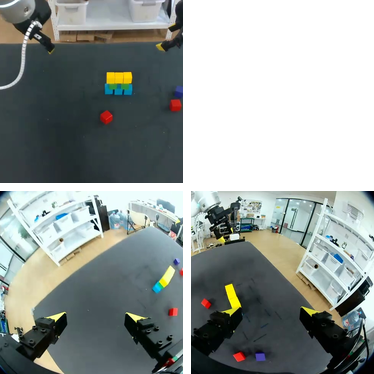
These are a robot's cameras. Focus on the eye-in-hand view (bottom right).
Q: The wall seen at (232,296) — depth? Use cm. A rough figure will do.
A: ~23 cm
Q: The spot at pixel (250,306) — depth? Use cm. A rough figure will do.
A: ~31 cm
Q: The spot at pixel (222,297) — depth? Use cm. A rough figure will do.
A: ~29 cm
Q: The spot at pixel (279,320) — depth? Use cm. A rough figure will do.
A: ~31 cm
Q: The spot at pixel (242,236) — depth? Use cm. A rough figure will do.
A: ~240 cm
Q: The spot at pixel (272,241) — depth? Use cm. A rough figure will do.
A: ~261 cm
